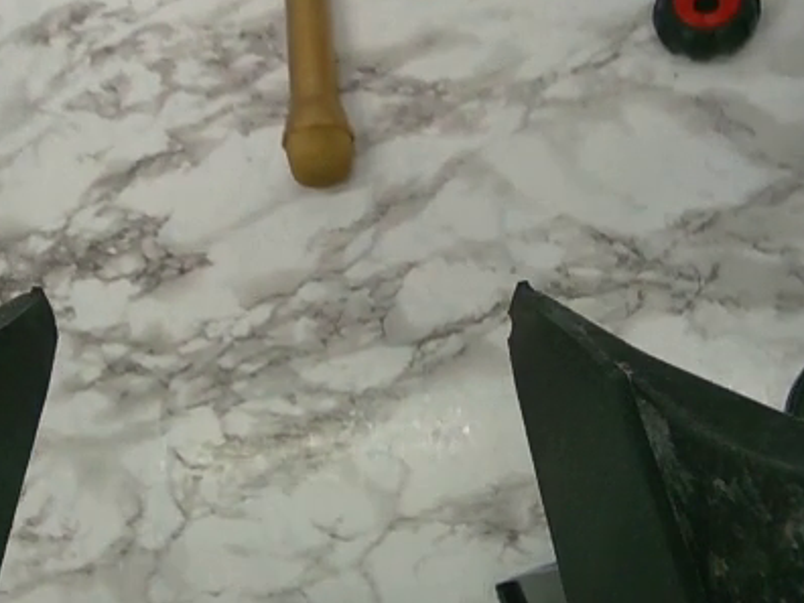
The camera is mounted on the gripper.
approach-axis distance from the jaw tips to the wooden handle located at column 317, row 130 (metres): 0.297
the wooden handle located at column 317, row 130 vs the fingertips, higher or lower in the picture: higher
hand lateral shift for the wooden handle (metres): right 0.012
